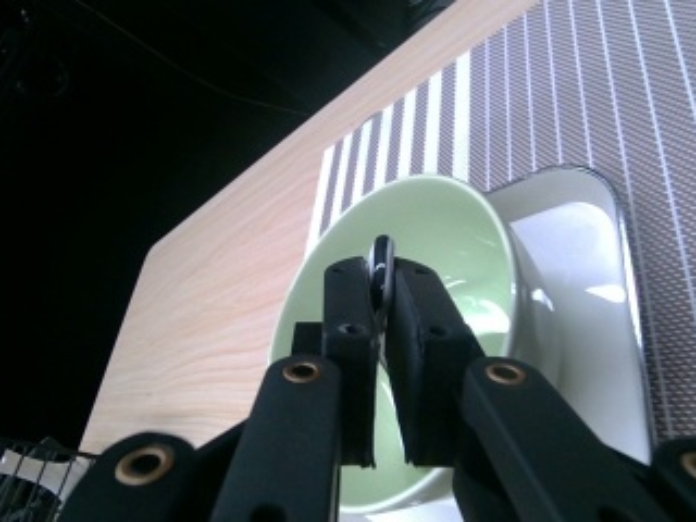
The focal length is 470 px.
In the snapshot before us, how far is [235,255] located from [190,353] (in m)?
0.109

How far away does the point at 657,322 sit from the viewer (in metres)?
0.165

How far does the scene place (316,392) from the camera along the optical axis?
6.6cm

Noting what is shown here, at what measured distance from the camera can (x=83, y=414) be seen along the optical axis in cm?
119.4

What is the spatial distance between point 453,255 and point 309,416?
149 millimetres

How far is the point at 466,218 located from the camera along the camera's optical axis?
0.175 metres

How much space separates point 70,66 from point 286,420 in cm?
159.7

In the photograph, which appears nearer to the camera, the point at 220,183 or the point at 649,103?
the point at 649,103

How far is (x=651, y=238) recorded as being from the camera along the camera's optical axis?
0.178 metres

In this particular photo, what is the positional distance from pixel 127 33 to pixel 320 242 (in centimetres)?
147.1

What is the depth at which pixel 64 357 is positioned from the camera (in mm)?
1187

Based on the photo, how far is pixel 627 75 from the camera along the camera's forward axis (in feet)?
0.697

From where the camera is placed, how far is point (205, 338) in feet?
1.496

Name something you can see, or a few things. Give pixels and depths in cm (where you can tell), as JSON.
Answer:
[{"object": "thin handle", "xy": [381, 262]}, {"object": "placemat", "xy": [684, 164], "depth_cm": 17.9}, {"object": "green bowl", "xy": [455, 238], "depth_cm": 19.1}, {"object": "plate", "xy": [575, 238], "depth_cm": 19.5}]

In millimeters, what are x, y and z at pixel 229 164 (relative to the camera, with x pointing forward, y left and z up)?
(1620, 411, 335)

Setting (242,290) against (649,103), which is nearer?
(649,103)

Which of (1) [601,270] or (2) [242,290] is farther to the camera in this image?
(2) [242,290]

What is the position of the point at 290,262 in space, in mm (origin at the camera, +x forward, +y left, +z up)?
(384, 47, -1)
